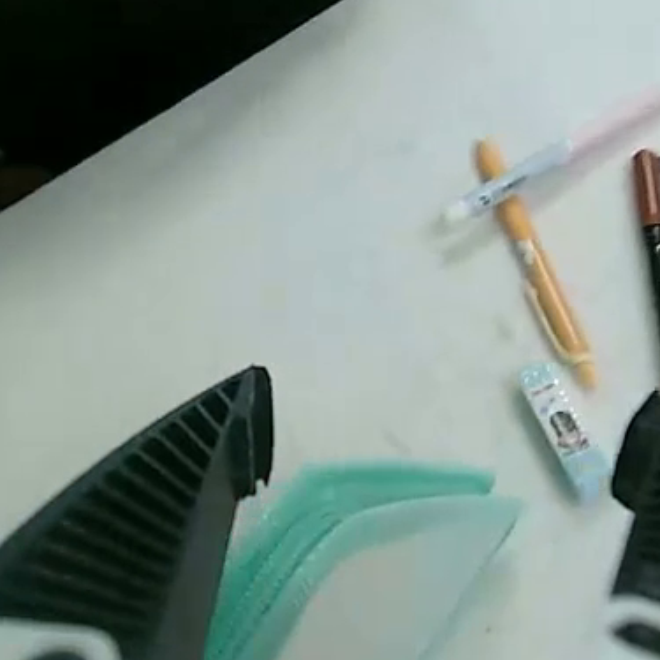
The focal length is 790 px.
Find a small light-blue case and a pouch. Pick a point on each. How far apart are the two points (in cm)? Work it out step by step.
Small light-blue case: at (562, 423), depth ≈ 35.0 cm
Pouch: at (352, 560), depth ≈ 36.7 cm
Difference across the image ≈ 11.3 cm
Depth difference = 36.7 - 35.0 = 1.7 cm
Distance = √(difference across the image² + depth difference²) = √(11.3² + 1.7²) = 11.4 cm
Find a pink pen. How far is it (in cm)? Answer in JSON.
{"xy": [581, 146], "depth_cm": 39.6}
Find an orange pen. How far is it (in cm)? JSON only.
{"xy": [537, 270], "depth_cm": 37.5}
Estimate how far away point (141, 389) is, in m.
0.447
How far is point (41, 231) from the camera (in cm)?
52.3
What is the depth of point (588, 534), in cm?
33.7
